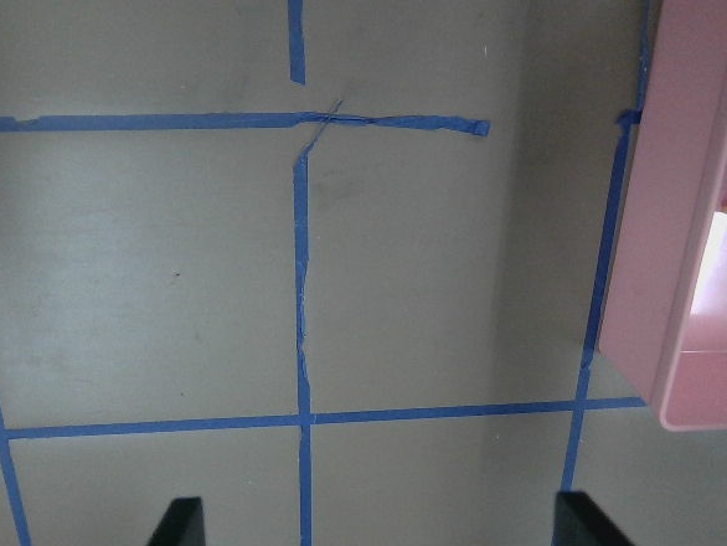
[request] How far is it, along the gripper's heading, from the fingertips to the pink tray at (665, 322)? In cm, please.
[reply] 23.2
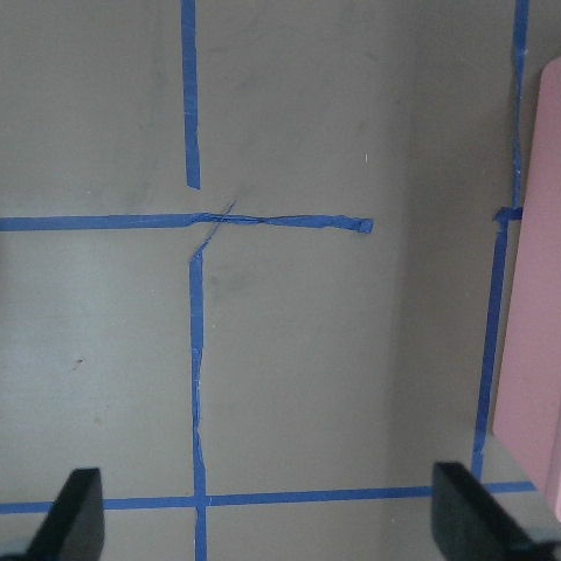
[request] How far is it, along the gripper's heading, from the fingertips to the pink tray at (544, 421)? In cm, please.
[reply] 21.5
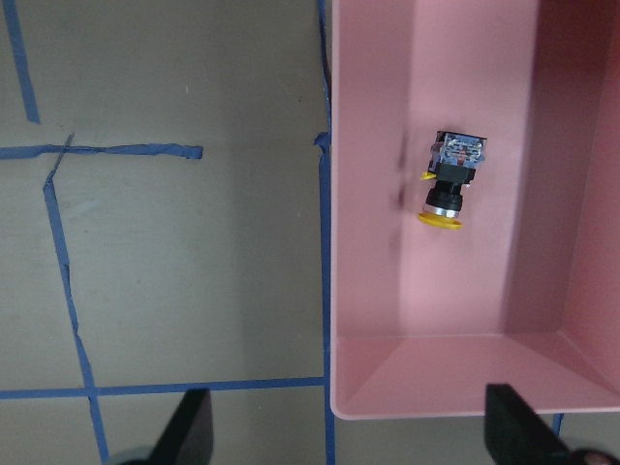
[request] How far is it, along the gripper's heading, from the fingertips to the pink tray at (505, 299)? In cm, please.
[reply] 26.2
